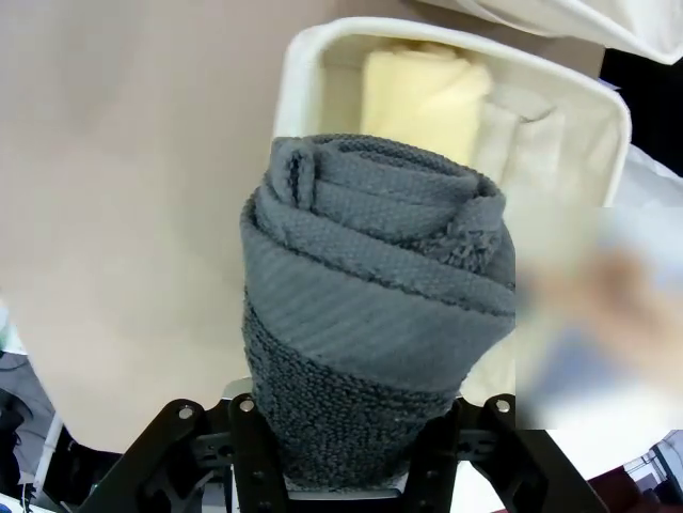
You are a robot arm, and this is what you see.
measured depth of pixel column 320, row 304 - 8.0 cm
pixel column 576, row 189 camera distance - 26.1 cm
depth at pixel column 268, row 134 - 28.4 cm
pixel column 169, row 307 distance from lens - 35.2 cm
